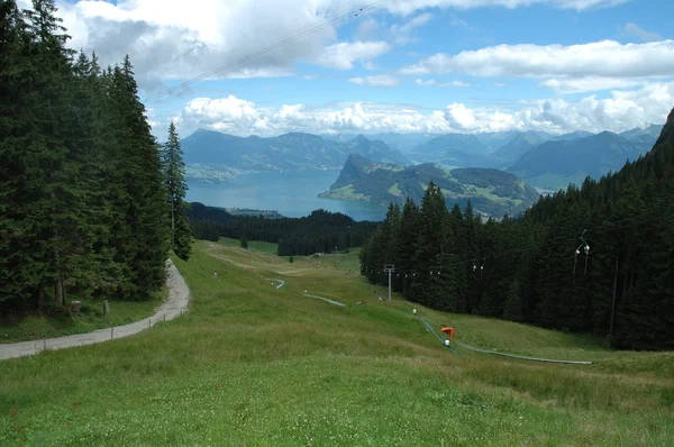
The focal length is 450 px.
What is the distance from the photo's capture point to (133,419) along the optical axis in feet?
37.6

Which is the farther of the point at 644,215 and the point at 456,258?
the point at 456,258

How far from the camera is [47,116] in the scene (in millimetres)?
22750

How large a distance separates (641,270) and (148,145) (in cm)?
5225

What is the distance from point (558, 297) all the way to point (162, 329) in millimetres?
48795

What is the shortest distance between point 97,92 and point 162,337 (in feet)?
59.1

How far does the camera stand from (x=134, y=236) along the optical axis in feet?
115

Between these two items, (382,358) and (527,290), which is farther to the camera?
(527,290)

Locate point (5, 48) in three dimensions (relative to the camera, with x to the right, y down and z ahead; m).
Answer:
(-15.65, -8.24, 21.03)

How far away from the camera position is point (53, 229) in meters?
23.1

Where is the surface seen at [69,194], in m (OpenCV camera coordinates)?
(-14.16, -1.51, 23.58)

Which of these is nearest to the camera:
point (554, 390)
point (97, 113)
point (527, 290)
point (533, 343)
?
point (554, 390)

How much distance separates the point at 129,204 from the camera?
111ft

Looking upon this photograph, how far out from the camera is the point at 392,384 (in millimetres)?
15727

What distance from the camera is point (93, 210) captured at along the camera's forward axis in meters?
26.9

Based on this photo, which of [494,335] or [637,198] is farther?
[637,198]

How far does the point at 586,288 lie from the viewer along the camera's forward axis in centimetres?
5338

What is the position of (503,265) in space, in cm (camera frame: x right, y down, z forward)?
(2539, 641, 6788)

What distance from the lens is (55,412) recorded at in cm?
1293

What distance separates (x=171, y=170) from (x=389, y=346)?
3879 cm

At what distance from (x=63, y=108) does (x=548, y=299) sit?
5681 cm

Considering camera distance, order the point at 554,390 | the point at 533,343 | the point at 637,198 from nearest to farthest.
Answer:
the point at 554,390
the point at 533,343
the point at 637,198

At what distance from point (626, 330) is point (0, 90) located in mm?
55476
